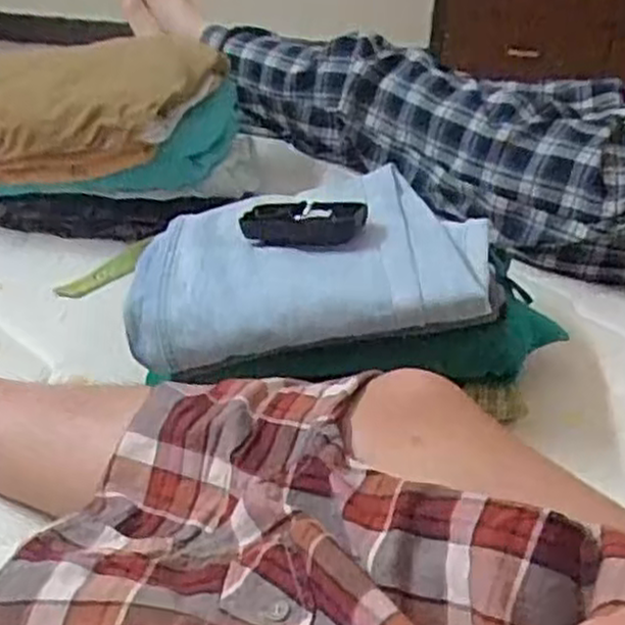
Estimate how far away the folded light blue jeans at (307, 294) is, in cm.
72.3
